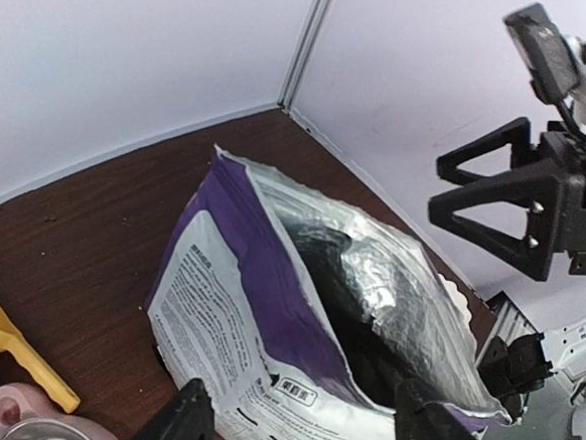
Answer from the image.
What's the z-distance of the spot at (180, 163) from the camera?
60.4 centimeters

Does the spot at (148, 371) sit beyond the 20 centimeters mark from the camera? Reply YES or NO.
YES

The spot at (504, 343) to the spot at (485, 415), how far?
53.2 centimeters

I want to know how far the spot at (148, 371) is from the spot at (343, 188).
49.9 centimeters

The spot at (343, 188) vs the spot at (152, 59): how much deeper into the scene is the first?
18.1 centimeters

